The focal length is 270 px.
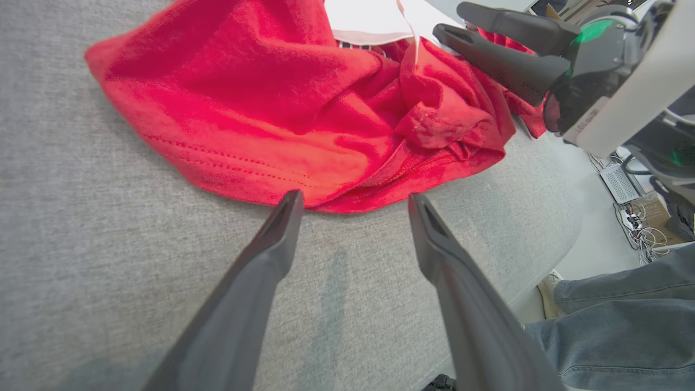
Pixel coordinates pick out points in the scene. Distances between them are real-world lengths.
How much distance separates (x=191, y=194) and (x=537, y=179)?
1.261 feet

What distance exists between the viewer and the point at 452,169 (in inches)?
6.82

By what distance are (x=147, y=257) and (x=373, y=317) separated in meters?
0.105

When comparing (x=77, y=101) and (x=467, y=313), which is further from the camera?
(x=77, y=101)

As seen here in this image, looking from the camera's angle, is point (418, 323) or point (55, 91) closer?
point (55, 91)

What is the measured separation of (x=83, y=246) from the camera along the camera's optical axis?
82 mm

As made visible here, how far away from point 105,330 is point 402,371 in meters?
0.132

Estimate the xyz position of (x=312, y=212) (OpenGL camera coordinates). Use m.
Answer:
(-0.017, -0.012, -0.135)

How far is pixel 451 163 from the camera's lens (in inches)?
6.85

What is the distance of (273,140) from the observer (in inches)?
4.88

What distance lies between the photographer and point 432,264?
0.278 ft

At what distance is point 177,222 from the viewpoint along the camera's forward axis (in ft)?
0.327

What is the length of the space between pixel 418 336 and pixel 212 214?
0.128m

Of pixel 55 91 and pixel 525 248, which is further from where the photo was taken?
pixel 525 248

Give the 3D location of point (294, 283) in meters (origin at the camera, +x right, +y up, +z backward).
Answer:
(-0.023, -0.043, -0.118)

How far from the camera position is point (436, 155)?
17.0cm

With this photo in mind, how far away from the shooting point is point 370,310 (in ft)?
0.450

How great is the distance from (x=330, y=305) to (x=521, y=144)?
34.0cm

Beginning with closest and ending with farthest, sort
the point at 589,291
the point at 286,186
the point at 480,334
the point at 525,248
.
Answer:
the point at 480,334 < the point at 286,186 < the point at 525,248 < the point at 589,291

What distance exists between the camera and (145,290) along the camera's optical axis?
88mm

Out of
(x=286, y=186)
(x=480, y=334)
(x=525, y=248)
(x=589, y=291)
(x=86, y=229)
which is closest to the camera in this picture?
(x=480, y=334)

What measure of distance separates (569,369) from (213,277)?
0.748m

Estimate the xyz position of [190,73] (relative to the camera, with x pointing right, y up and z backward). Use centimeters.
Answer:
(-6.0, 4.4, -10.0)
